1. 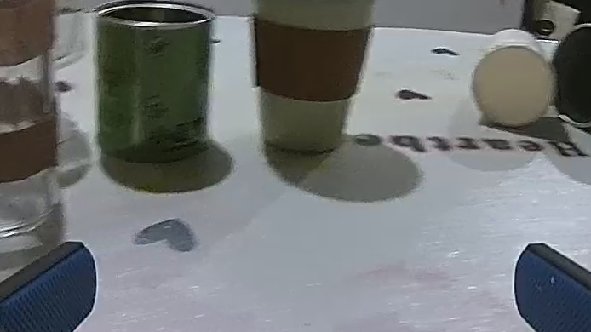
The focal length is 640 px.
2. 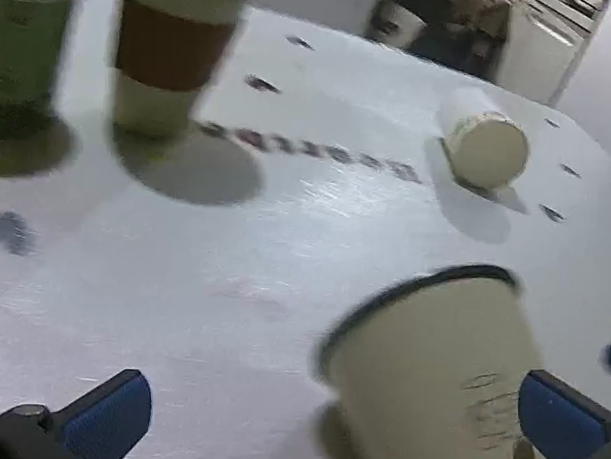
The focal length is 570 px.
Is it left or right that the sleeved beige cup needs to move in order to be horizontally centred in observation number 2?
left

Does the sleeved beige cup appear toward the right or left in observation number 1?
right

